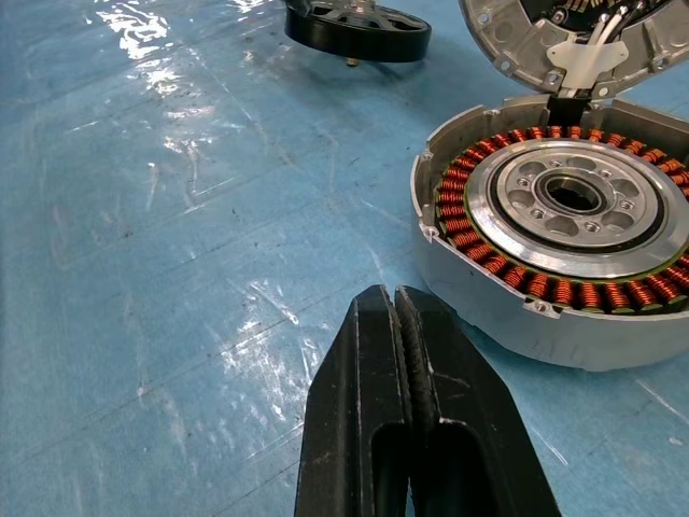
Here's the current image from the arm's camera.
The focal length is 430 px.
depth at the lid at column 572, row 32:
5.5 inches
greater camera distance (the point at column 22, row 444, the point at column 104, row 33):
The point at column 104, row 33
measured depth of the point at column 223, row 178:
7.8 inches
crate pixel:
Not found
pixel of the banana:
No banana visible
